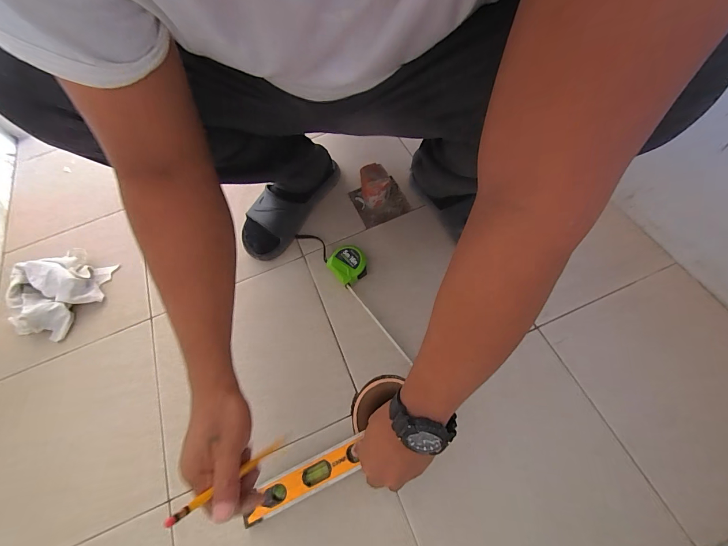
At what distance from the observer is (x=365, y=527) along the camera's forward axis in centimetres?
42.6

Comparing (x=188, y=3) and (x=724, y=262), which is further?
(x=724, y=262)

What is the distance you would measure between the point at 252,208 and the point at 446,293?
47.9cm

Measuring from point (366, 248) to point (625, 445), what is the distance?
47.8 cm

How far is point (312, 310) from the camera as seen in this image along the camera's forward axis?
1.899 feet

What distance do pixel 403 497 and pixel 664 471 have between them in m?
0.33

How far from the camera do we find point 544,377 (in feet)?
1.55

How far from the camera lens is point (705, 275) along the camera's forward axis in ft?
1.64

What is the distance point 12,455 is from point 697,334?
1.05 m

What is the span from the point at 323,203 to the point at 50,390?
0.60 metres

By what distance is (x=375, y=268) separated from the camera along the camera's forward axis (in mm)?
596

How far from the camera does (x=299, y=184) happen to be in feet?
1.98

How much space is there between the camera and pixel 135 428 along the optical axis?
51.1 centimetres

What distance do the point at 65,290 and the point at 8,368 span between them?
0.18m

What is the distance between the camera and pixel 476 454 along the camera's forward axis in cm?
44.1

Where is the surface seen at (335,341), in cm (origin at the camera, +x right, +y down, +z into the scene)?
(-4.8, 11.4, 53.9)

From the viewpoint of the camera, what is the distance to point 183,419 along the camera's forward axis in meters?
0.51

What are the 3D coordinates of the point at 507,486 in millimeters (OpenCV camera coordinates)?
(188, 280, 424)

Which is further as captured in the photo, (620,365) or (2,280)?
(2,280)

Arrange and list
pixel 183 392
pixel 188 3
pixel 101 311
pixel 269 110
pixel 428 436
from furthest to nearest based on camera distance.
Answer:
pixel 101 311 > pixel 183 392 > pixel 269 110 > pixel 428 436 > pixel 188 3

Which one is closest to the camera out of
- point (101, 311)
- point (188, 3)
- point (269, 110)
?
point (188, 3)

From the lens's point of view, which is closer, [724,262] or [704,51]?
[704,51]

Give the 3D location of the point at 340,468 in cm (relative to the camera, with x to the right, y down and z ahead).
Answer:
(-3.2, 26.3, 43.6)
